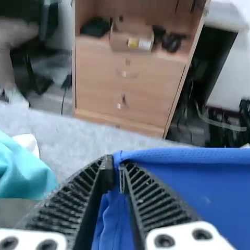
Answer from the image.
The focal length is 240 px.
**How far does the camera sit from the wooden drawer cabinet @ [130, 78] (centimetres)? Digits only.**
104.0

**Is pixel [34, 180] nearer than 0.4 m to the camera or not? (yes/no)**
yes

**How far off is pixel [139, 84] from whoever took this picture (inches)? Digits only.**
41.3

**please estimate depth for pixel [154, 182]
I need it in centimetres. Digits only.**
10.0

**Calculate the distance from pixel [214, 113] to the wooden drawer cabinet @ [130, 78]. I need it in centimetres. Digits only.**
79.1

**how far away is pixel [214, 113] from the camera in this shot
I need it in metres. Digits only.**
1.575

